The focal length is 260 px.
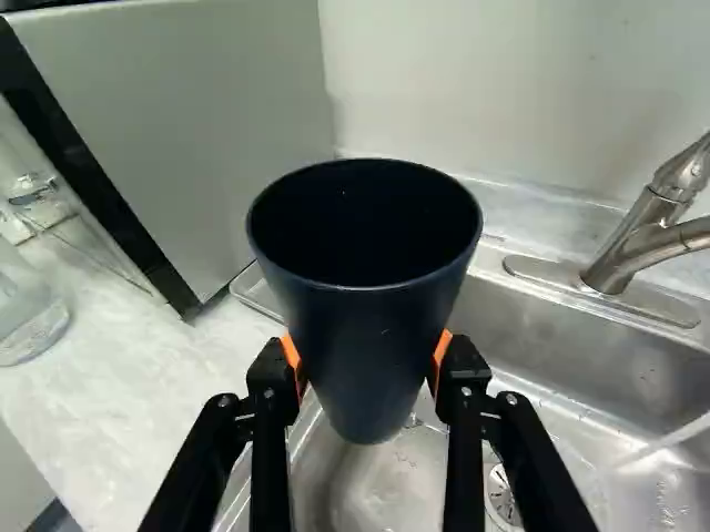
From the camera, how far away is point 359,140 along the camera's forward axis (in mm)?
517

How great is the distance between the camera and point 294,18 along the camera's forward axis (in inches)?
13.12

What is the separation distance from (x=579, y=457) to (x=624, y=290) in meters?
0.274

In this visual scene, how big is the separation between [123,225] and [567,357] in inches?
24.13

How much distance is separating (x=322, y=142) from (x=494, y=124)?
28.3 centimetres

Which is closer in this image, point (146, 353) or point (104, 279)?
point (146, 353)

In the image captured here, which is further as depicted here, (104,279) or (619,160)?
(104,279)

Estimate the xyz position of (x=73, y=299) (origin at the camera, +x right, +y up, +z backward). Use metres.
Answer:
(-0.452, -0.036, -0.398)

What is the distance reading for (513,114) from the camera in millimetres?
392

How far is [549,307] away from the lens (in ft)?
1.301

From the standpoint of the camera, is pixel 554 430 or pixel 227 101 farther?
pixel 554 430

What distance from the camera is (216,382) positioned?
31.2 cm

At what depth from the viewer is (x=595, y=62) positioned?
321 millimetres

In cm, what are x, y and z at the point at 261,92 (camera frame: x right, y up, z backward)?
(-13.0, 23.0, -32.8)

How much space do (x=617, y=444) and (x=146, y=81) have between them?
0.780 m

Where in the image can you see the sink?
(355, 478)

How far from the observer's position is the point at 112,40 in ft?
0.636

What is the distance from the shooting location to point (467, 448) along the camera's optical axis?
0.320 feet

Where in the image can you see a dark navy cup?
(372, 333)
